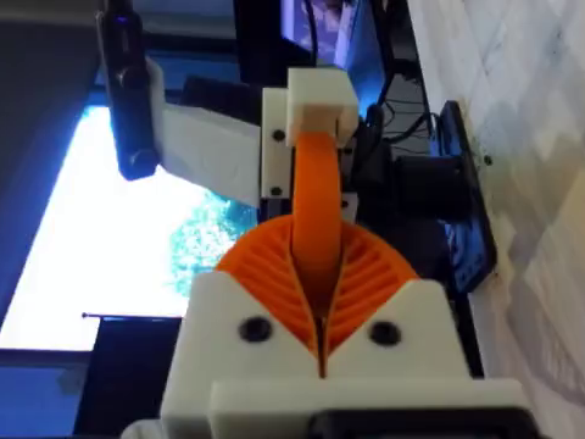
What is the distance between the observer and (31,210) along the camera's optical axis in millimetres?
2670

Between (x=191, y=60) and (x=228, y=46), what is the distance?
283mm

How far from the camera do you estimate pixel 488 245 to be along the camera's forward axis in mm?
373

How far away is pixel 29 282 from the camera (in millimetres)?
2507

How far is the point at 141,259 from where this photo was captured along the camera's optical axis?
268.2 cm

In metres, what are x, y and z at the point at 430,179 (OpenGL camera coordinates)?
(0.132, 0.038, -0.417)

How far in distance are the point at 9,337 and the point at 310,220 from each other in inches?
106.48

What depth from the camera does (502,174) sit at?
1.204ft

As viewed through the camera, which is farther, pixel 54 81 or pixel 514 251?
pixel 54 81

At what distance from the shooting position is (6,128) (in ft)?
9.50

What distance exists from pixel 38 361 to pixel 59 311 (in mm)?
292

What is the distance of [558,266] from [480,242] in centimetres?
9.7

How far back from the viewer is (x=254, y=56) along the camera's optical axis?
1.90 metres

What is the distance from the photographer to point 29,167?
280.4 centimetres

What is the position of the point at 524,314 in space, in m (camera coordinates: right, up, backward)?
(0.172, -0.070, -0.322)

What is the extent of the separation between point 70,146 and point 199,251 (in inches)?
43.45

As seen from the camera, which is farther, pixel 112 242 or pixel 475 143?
pixel 112 242

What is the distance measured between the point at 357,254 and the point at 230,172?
19.2 centimetres

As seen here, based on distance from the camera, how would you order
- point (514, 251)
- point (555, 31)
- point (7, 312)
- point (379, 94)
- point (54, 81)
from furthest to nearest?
point (54, 81) > point (7, 312) > point (379, 94) > point (514, 251) > point (555, 31)

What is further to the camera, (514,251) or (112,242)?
(112,242)

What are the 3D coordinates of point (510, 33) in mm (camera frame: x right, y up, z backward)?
(183, 157, -364)

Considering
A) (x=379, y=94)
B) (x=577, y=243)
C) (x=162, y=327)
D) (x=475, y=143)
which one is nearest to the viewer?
(x=577, y=243)

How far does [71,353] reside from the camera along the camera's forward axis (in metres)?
2.28
